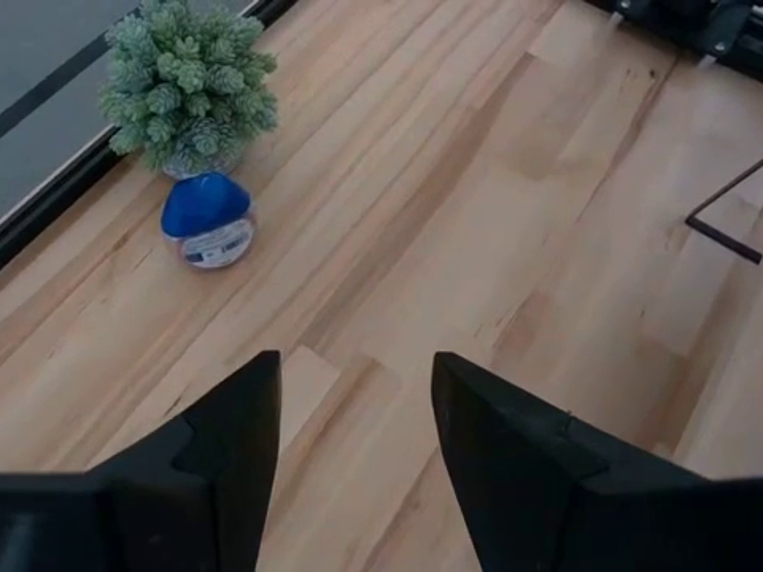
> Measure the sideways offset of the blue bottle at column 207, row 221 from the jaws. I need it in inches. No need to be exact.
4 inches left, approximately.
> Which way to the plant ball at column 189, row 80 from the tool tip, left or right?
Pretty sure it's left.
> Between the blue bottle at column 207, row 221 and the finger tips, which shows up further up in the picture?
The blue bottle at column 207, row 221 is further up in the picture.
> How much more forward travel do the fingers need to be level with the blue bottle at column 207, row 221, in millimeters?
Approx. 282 millimeters.
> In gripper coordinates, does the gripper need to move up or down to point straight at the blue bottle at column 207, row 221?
Go down.
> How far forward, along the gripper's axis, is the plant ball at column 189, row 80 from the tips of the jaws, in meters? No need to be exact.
Approximately 0.31 meters.
